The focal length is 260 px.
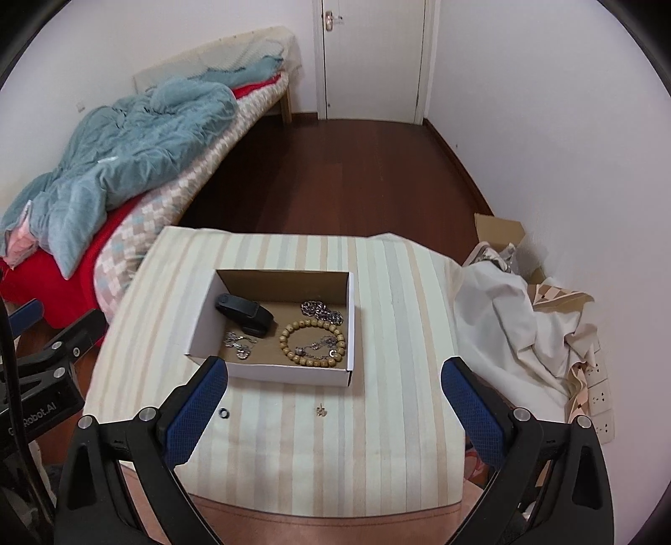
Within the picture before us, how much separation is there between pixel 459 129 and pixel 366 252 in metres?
1.512

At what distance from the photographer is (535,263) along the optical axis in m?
0.713

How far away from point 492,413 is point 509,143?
4.049ft

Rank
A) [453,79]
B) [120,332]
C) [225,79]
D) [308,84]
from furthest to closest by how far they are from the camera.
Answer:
[308,84], [225,79], [453,79], [120,332]

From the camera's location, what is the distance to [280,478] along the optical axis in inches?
9.00

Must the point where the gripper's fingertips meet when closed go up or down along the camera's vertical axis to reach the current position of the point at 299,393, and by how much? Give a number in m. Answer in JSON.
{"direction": "down", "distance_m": 0.094}

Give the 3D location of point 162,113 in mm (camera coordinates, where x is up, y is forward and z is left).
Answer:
(881, 888, 882)

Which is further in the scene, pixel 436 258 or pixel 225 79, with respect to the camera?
pixel 225 79

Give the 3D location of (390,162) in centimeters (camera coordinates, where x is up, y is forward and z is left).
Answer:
(77.0, 147.8, -35.8)

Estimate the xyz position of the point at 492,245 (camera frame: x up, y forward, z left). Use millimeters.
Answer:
(135, 767, -548)

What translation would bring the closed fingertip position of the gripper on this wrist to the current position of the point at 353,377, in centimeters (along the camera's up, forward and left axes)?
(-7.6, 17.3, -2.3)

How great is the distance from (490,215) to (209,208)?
4.776 feet

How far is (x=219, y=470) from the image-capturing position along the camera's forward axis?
0.747ft

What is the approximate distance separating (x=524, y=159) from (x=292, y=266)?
1.017 m

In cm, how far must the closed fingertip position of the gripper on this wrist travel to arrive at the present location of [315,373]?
13.6

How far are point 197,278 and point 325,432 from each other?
0.315m

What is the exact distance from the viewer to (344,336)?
1.078 ft

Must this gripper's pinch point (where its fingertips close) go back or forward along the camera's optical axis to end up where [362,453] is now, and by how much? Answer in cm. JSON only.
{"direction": "forward", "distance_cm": 11.8}

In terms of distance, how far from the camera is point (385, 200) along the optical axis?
1236 millimetres

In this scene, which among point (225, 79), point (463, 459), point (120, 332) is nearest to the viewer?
point (463, 459)

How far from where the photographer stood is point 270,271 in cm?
31.0

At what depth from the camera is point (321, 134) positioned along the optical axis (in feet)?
5.796

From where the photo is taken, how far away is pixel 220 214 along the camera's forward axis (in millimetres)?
1191

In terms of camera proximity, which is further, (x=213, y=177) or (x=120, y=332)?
(x=213, y=177)

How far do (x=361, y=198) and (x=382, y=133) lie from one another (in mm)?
992

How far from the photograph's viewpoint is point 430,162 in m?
1.507

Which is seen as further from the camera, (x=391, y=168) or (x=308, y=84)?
(x=308, y=84)
